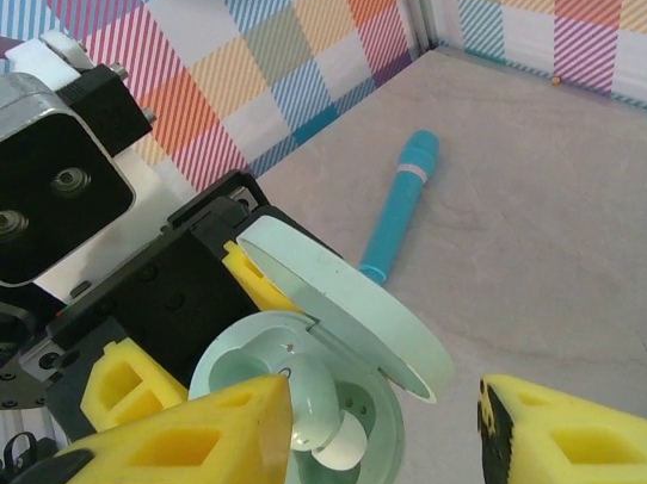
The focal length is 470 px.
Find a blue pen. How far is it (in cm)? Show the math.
Pixel: (400, 203)
Endpoints: (386, 199), (413, 211)
Size in pixels = √((413 − 386)² + (211 − 199)²) = 30 px
Actual size ≈ 3.3 cm
Distance from the camera = focal length × actual size ÷ size in pixels = 470 × 3.3 ÷ 30 = 51.7 cm
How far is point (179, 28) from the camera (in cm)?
58.2
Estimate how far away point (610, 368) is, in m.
0.380
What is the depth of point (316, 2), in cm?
68.4
